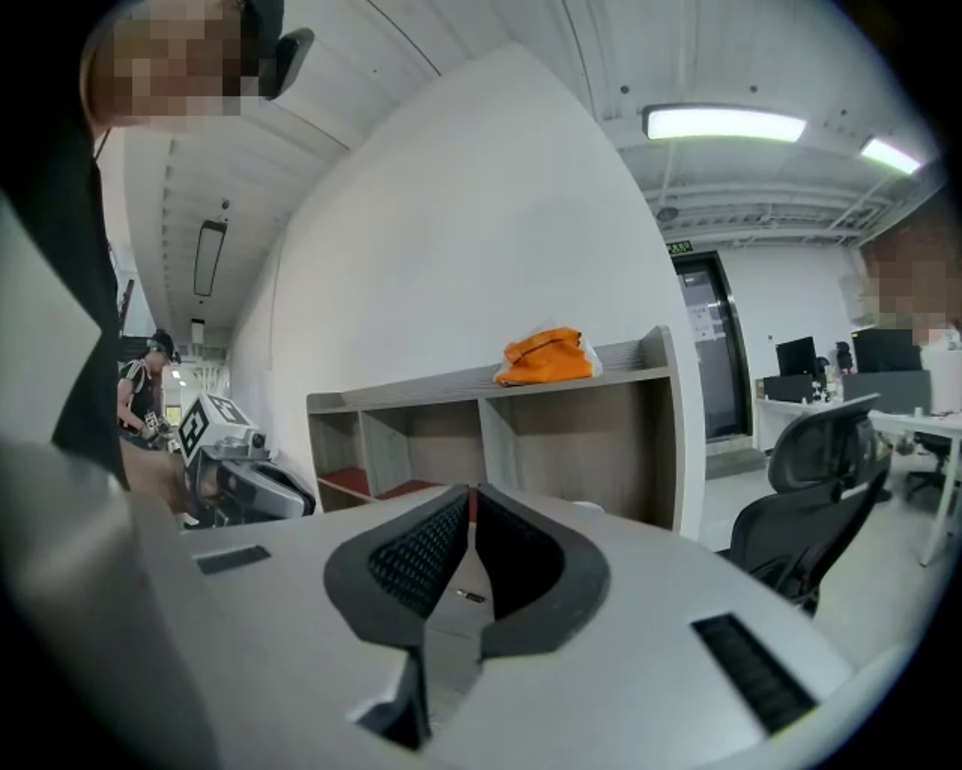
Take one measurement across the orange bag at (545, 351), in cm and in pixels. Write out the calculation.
Physical span ≈ 8.0 cm
Edge pixels: (543, 331), (549, 383)
Span in the image = √((549 − 543)² + (383 − 331)²) = 52 px
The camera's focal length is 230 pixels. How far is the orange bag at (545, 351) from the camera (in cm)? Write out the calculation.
Depth = focal length × physical span ÷ span in the image = 230 × 8.0 ÷ 52 = 35.4 cm
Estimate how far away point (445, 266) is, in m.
0.528
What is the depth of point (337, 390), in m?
0.740
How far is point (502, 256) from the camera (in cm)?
45.7
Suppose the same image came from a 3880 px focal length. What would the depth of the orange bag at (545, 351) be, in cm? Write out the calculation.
Depth = focal length × physical span ÷ span in the image = 3880 × 8.0 ÷ 52 = 596.9 cm
